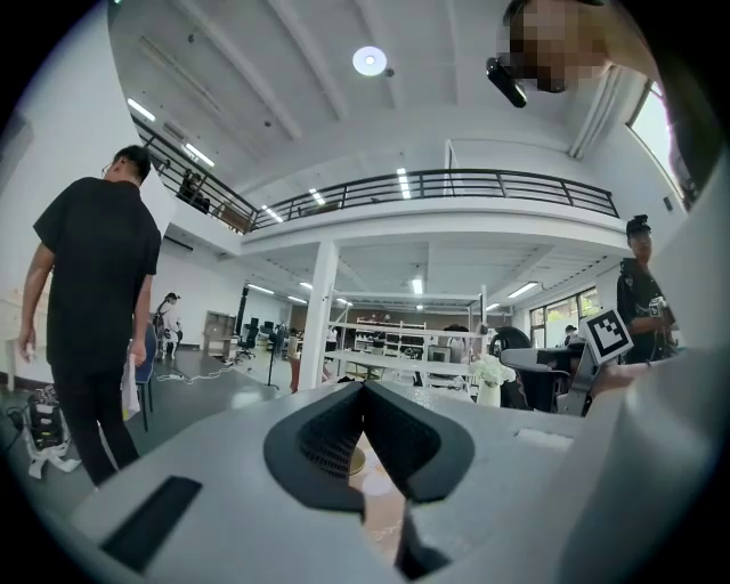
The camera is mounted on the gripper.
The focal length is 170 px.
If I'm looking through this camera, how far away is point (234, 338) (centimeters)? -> approximately 415.9 cm
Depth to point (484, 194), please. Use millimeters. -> approximately 2087 mm
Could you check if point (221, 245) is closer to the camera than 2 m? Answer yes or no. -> no
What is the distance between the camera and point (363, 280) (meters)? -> approximately 5.097 m
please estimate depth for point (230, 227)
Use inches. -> approximately 133.7 in
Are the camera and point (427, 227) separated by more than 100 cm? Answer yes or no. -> yes
